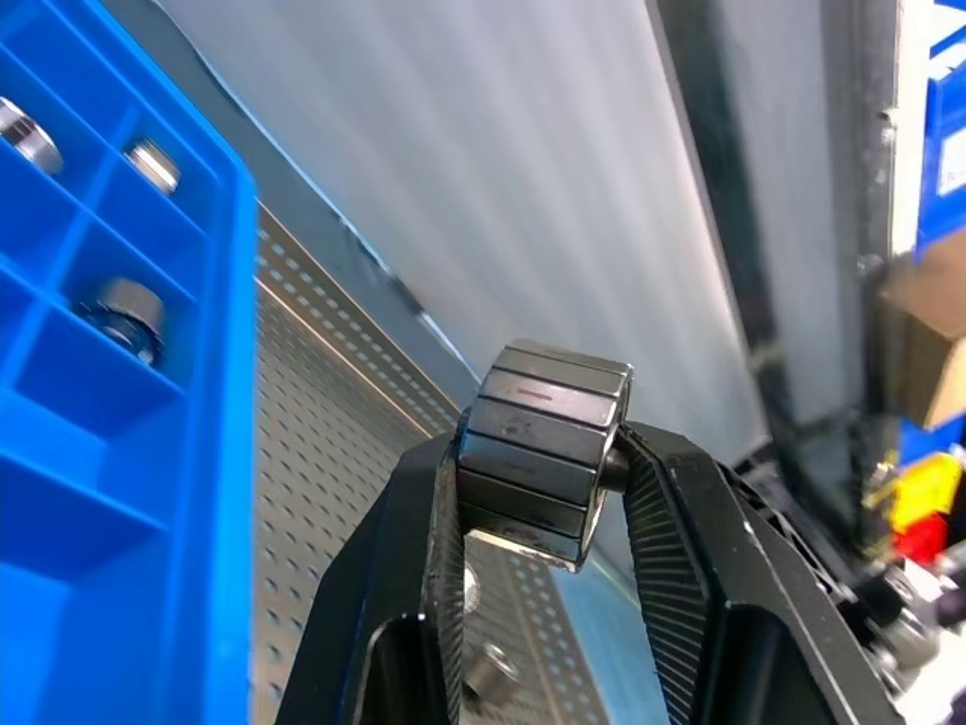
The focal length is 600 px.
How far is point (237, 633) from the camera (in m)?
0.15
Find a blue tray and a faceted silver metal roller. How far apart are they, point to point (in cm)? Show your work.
Blue tray: pixel (169, 607), depth ≈ 15.5 cm
Faceted silver metal roller: pixel (548, 411), depth ≈ 9.4 cm
Offset across the image ≈ 10.8 cm
Depth offset = 15.5 − 9.4 = 6.1 cm
Distance = √(offset across the image² + depth offset²) = √(10.8² + 6.1²) = 12.4 cm
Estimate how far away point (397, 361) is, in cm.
58.4
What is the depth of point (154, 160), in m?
0.28
